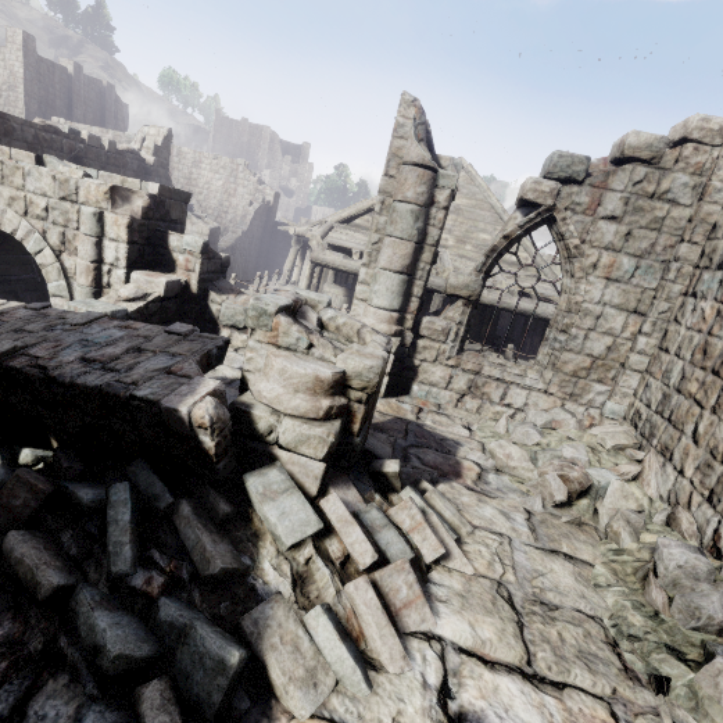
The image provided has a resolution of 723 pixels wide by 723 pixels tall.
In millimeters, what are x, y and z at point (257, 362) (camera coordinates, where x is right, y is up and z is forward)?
(-1035, -27, 4363)

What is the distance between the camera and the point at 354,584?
338cm

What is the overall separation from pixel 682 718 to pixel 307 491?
3445 millimetres

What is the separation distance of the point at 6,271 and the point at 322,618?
41.1 feet

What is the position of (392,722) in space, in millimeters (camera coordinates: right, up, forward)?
(199, -2356, 2747)

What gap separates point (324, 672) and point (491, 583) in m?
2.15

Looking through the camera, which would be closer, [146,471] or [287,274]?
[146,471]

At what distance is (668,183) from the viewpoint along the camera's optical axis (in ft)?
26.4

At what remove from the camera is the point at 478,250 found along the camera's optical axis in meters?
17.0

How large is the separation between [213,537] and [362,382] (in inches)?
73.5

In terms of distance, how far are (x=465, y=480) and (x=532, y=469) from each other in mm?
1148

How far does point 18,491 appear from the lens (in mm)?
3429

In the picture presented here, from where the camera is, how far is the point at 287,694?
265 cm

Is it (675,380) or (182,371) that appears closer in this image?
(182,371)

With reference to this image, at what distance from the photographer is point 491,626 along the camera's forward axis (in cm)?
379

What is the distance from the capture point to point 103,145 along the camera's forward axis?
15.2m

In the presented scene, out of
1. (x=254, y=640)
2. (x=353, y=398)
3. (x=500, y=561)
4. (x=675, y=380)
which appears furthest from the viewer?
(x=675, y=380)

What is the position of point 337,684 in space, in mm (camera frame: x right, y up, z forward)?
(-161, -2202, 2866)

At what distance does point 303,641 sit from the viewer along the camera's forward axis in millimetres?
2949

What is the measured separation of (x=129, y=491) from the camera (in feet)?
10.8

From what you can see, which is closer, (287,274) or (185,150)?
(287,274)

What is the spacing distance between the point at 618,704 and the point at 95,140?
18.3 meters

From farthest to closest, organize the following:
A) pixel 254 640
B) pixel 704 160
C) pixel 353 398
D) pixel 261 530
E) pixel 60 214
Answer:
1. pixel 60 214
2. pixel 704 160
3. pixel 353 398
4. pixel 261 530
5. pixel 254 640
